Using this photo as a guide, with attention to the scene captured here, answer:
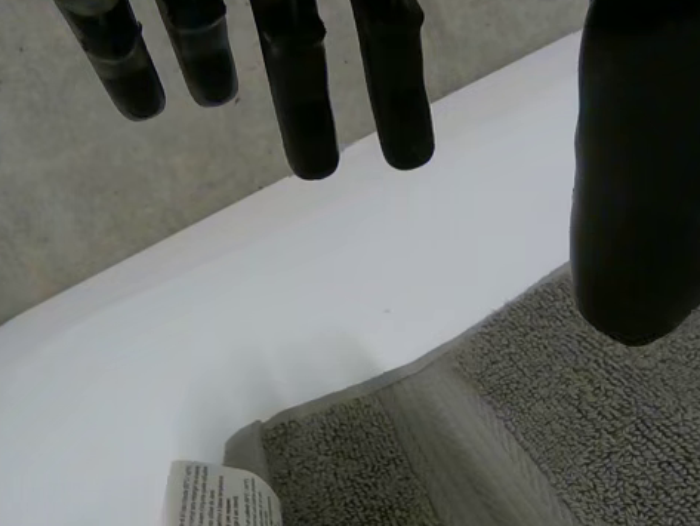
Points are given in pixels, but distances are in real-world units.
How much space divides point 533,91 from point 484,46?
0.149 m

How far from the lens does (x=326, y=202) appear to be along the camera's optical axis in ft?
1.782

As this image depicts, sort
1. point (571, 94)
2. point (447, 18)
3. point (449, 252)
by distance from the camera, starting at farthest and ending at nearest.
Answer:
point (447, 18), point (571, 94), point (449, 252)

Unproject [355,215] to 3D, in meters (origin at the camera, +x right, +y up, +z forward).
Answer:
(0.006, 0.040, 0.487)

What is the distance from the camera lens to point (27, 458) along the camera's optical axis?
36.1cm

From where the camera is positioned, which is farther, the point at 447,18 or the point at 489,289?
the point at 447,18

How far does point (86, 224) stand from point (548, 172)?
46.8 cm

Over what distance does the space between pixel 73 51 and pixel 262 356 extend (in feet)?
1.321

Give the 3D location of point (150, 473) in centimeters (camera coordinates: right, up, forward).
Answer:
(-10.1, -10.7, 29.9)

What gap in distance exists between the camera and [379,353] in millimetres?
310

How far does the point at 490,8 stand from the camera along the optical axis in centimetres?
70.0

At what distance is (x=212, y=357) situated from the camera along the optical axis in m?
0.373

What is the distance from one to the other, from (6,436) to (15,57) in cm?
35.7

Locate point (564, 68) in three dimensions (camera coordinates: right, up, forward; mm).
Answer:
(236, 213, 624)

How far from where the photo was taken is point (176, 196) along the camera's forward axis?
2.115 ft

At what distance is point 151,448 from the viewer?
1.039 ft

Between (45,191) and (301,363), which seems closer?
(301,363)

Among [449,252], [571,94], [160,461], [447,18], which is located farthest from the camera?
[447,18]

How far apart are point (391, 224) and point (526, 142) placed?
5.61 inches

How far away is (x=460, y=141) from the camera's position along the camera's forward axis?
546mm

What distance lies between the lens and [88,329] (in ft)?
1.645

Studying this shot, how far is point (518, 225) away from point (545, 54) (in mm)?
435

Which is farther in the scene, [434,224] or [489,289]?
[434,224]
